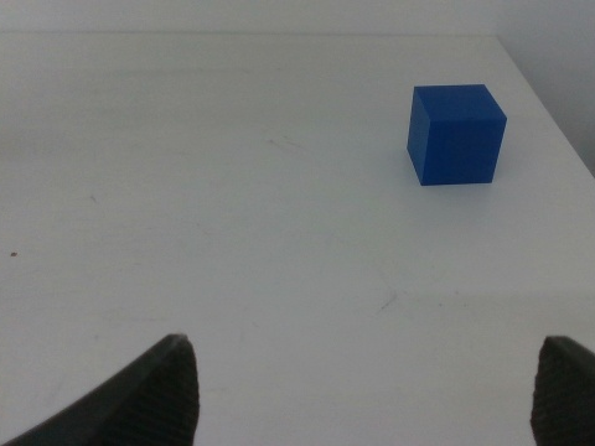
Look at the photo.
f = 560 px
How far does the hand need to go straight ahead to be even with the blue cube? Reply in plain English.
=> Estimated 0.256 m.
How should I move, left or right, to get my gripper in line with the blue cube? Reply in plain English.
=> I'd say right.
